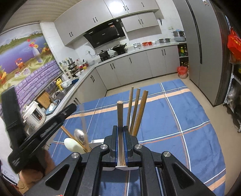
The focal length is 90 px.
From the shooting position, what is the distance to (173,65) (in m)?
1.744

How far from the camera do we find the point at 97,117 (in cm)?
47.5

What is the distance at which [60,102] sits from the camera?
1.048 metres

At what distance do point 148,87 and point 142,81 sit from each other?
1709 millimetres

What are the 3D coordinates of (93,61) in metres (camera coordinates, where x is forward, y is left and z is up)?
(2.152, 0.651, 1.095)

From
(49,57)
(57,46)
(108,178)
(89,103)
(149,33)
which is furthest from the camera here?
(149,33)

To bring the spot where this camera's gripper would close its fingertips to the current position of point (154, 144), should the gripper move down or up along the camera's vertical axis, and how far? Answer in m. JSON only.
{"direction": "down", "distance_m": 0.094}

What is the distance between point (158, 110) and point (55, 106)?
3.903 ft

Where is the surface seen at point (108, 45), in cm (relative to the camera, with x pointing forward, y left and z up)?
(206.8, 28.2, 154.0)

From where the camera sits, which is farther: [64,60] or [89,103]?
[64,60]

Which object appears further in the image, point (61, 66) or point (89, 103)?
point (61, 66)

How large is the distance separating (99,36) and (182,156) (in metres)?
2.474

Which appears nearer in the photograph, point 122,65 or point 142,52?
point 142,52

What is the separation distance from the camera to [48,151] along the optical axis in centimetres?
39.5

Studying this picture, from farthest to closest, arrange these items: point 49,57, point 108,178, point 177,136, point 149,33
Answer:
1. point 149,33
2. point 49,57
3. point 177,136
4. point 108,178

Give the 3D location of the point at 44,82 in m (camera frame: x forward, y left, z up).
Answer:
(1.157, 1.276, 0.371)

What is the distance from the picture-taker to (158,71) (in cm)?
190.8

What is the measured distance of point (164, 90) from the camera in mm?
435

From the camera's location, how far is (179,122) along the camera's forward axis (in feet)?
0.915

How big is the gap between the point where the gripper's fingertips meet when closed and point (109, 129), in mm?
272

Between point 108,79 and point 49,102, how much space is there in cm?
142.4

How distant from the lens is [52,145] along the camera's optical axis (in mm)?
424

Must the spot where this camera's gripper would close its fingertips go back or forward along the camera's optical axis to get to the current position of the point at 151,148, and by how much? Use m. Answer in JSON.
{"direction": "forward", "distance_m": 0.130}

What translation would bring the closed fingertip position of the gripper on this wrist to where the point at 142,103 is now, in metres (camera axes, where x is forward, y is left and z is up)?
(0.047, -0.044, 0.038)

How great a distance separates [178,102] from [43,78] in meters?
1.798

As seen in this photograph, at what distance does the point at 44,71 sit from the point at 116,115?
1625 millimetres

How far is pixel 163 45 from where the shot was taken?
5.008 feet
